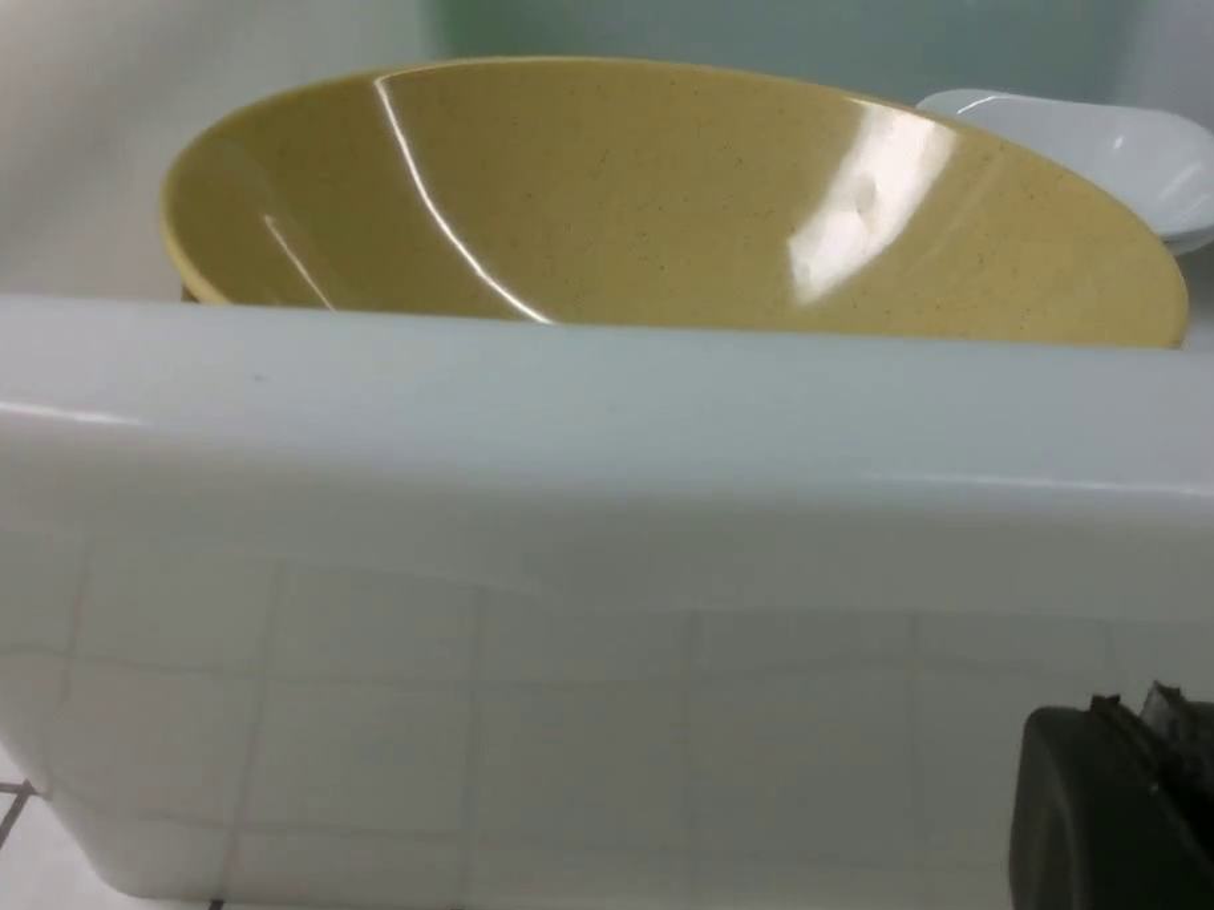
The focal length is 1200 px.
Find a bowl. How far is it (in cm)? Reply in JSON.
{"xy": [670, 201], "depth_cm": 36.7}
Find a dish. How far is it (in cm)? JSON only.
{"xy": [1123, 152], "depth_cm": 49.3}
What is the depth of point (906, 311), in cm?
34.2
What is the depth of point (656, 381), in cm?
13.7
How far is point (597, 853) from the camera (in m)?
0.223
